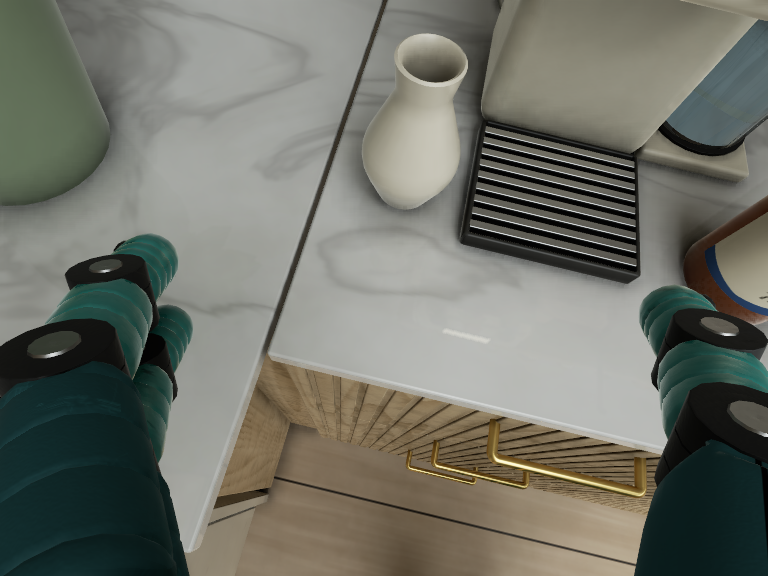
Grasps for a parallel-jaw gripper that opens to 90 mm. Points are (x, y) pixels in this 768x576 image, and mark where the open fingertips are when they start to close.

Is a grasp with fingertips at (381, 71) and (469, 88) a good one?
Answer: Yes

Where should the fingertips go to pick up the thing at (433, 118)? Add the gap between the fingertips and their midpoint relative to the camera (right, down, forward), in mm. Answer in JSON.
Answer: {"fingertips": [[372, 95], [469, 117]], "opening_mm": 71, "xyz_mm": [26, -129, 308]}

